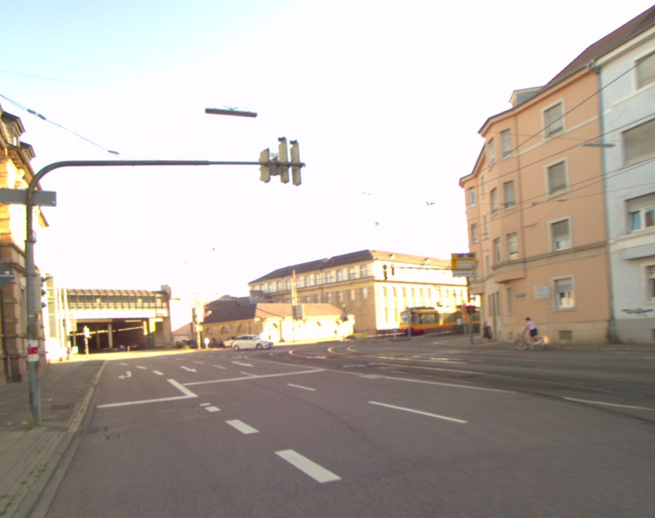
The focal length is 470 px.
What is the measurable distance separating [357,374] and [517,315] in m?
18.8

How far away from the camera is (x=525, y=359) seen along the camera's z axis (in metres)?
21.0

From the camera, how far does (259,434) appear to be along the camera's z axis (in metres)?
7.72

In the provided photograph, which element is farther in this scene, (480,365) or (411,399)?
(480,365)

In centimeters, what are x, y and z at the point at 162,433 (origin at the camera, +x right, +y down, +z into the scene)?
(-319, 334, 837)

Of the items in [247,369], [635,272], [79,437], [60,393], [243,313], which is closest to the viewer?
[79,437]

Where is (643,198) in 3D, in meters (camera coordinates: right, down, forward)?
(15.01, -2.60, 25.06)

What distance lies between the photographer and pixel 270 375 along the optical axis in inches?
725

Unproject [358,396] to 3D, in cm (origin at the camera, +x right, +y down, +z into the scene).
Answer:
(74, 348, 1151)

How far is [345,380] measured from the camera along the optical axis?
50.0 feet

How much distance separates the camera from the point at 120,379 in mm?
20311

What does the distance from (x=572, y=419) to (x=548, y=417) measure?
1.28 ft

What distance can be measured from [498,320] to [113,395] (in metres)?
31.0

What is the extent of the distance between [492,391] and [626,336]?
1822cm

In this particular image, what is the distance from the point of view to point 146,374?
73.3 ft

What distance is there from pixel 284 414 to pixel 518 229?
26.5 metres

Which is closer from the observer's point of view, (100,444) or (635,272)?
(100,444)

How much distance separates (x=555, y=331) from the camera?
29280 millimetres

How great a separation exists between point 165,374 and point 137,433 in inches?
560

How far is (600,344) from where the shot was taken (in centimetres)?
2670

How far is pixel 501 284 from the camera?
3659cm

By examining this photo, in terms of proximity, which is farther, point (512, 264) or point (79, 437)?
point (512, 264)

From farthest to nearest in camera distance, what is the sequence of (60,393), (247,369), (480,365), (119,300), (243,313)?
(119,300) > (243,313) > (247,369) > (480,365) > (60,393)
